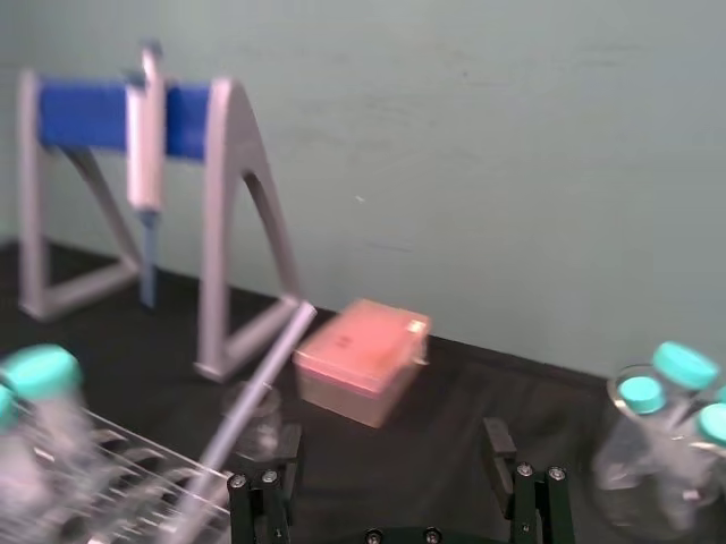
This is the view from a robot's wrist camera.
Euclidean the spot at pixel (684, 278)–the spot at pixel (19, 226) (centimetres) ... 165.2
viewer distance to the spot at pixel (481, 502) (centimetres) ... 32.1
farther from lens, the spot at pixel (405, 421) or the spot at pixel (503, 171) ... spot at pixel (503, 171)
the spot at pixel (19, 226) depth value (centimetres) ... 132.5
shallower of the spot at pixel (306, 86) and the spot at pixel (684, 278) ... spot at pixel (684, 278)
